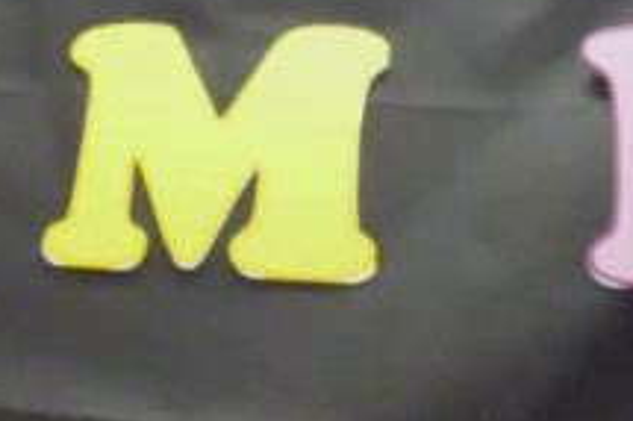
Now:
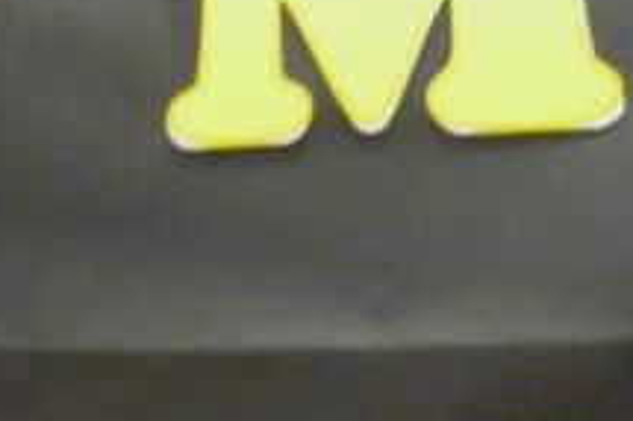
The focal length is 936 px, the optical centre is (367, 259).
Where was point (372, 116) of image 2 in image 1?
[188, 257]
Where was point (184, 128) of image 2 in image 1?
[54, 248]
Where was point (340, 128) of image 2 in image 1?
[164, 263]
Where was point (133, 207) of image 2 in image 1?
[10, 302]
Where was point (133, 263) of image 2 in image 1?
[2, 344]
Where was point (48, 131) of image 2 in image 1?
out of view
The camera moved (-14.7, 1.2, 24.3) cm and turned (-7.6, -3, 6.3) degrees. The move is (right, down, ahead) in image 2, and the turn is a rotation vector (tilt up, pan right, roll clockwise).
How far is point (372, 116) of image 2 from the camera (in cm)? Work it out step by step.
Match in image 1: (188, 257)
Lens distortion: too large to triangulate
Depth by eye ≈ 72.4 cm
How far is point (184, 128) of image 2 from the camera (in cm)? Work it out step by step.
Match in image 1: (54, 248)
Lens distortion: too large to triangulate
Depth by eye ≈ 73.8 cm
